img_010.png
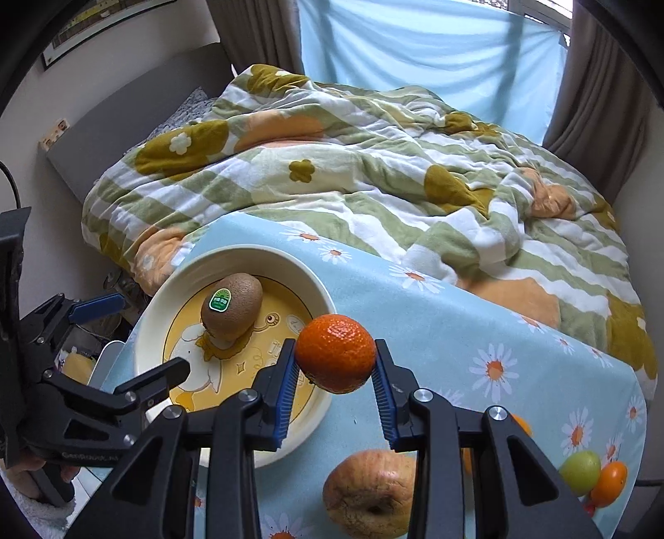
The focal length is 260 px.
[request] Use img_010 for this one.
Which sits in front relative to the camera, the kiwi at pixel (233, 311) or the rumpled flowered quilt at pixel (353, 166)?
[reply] kiwi
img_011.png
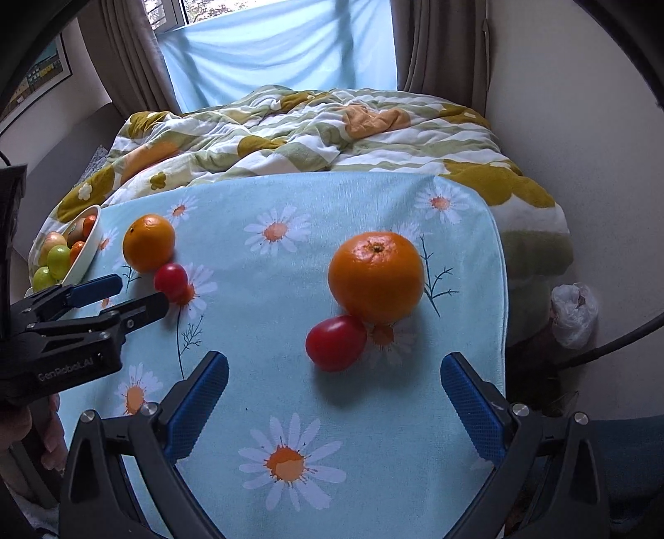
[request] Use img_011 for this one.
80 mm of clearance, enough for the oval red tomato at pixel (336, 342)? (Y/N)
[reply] Y
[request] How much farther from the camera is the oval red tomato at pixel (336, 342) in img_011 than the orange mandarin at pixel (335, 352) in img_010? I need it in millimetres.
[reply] 39
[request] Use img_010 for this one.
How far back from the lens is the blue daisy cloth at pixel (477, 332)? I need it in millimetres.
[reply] 206
